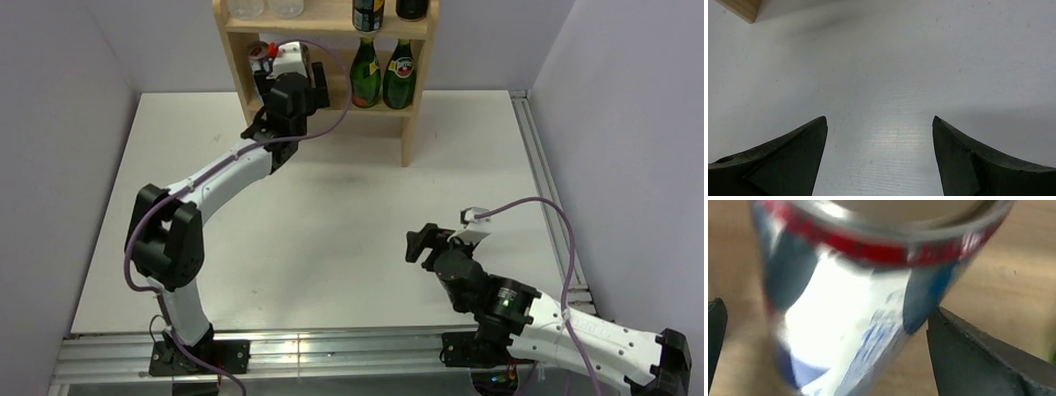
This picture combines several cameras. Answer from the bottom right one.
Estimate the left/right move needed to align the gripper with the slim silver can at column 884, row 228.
right by 13 mm
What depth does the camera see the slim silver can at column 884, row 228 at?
59 mm
